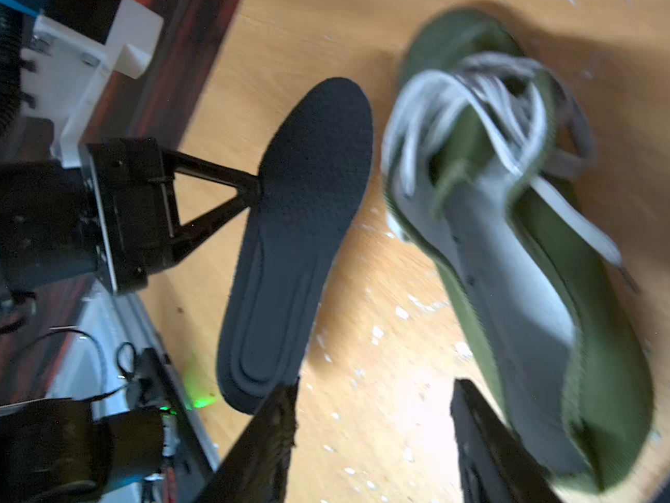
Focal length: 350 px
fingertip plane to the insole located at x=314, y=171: 15.5 centimetres
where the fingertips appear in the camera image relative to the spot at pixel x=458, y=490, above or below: above
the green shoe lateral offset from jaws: right by 9.2 centimetres
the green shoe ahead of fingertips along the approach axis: 3.0 centimetres
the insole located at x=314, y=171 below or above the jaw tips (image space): above
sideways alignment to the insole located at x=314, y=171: left by 3.3 centimetres
